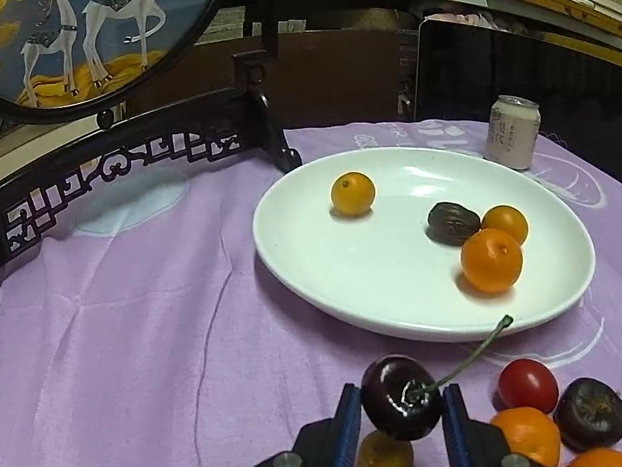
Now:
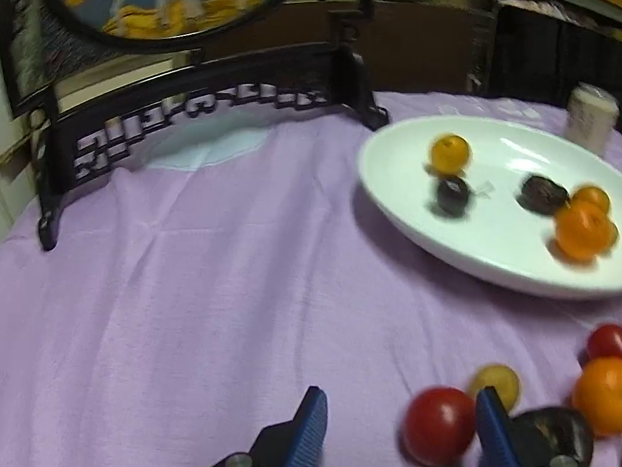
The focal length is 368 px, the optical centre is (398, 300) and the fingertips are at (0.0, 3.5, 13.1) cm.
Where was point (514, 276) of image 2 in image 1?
[409, 328]
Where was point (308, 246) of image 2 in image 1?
[208, 314]
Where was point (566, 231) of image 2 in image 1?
[473, 264]
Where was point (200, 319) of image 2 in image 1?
[115, 398]
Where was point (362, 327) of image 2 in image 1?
[258, 397]
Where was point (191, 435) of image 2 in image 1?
out of view
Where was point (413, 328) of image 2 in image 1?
[308, 393]
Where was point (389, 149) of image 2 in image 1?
[286, 197]
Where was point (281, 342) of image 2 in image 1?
[181, 419]
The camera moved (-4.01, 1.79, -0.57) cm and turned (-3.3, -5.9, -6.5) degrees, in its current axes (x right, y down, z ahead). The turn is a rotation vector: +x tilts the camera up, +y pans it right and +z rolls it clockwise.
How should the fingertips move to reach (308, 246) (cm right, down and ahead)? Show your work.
Match in image 1: (208, 314)
Lens distortion: too large to triangulate
Depth by eye: about 23.1 cm
Right of the camera: about -5.8 cm
Down from the camera: about -3.4 cm
From the fingertips = (right, down, depth) - fingertips = (-5.8, -3.4, 23.1) - (0.0, 3.5, 13.1) = (-5.8, -6.9, 10.0) cm
Between the fingers? no
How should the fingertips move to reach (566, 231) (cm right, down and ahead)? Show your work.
Match in image 1: (473, 264)
Lens distortion: too large to triangulate
Depth by eye: about 22.3 cm
Right of the camera: about 11.1 cm
Down from the camera: about -4.5 cm
From the fingertips = (right, down, depth) - fingertips = (11.1, -4.5, 22.3) - (0.0, 3.5, 13.1) = (11.1, -8.0, 9.2) cm
Between the fingers? no
